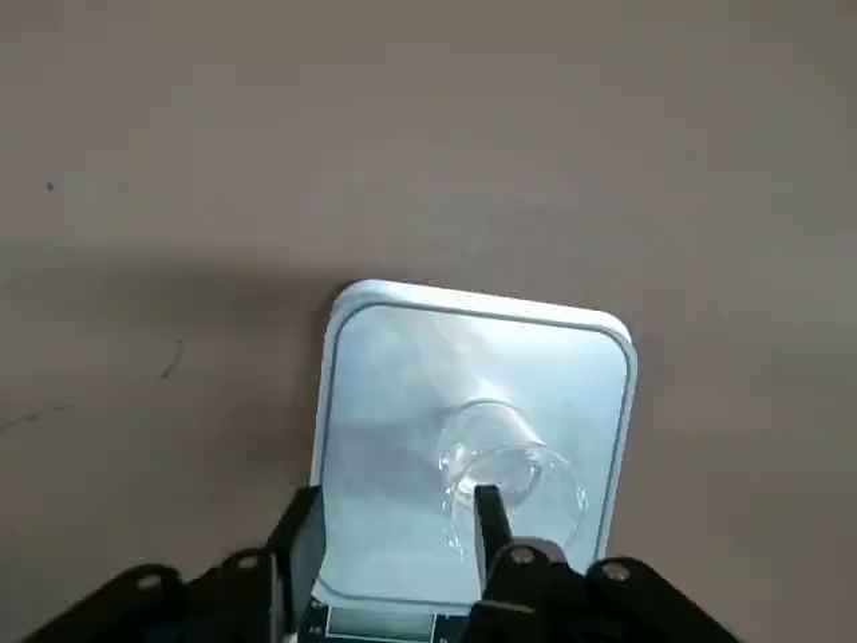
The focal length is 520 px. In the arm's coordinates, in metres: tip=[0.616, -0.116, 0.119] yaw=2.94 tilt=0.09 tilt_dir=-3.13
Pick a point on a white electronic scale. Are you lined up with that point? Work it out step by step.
White electronic scale: at (351, 441)
Spot straight below the gripper: (395, 430)
Gap right in the image: about -0.021 m
Gap up in the image: about -0.004 m
Image right, in the arm's axes = (cos(yaw), sin(yaw)) = (cos(2.94), sin(2.94)) = (-0.980, 0.200)
Image up, in the arm's axes = (-sin(yaw), cos(yaw)) = (-0.200, -0.980)
Move = gap right * image right + gap up * image up = -0.021 * (-0.980, 0.200) + (-0.004) * (-0.200, -0.980) = (0.021, 0.000) m
Goal = tip + move = (0.616, -0.116) + (0.021, 0.000) = (0.637, -0.116) m
Length of the move = sqrt(0.021^2 + 0.000^2) = 0.021 m
Lined up (within 0.02 m)? 0.021 >= 0.02, so no
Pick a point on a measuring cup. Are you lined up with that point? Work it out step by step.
Measuring cup: at (516, 469)
Spot straight below the gripper: (395, 430)
Gap right in the image: about 0.047 m
Gap up in the image: about -0.010 m
Image right, in the arm's axes = (cos(yaw), sin(yaw)) = (cos(2.94), sin(2.94)) = (-0.980, 0.200)
Image up, in the arm's axes = (-sin(yaw), cos(yaw)) = (-0.200, -0.980)
Move = gap right * image right + gap up * image up = 0.047 * (-0.980, 0.200) + (-0.010) * (-0.200, -0.980) = (-0.044, 0.019) m
Goal = tip + move = (0.616, -0.116) + (-0.044, 0.019) = (0.572, -0.097) m
Length of the move = sqrt((-0.044)^2 + 0.019^2) = 0.048 m
Lined up (within 0.02 m)? 0.048 >= 0.02, so no
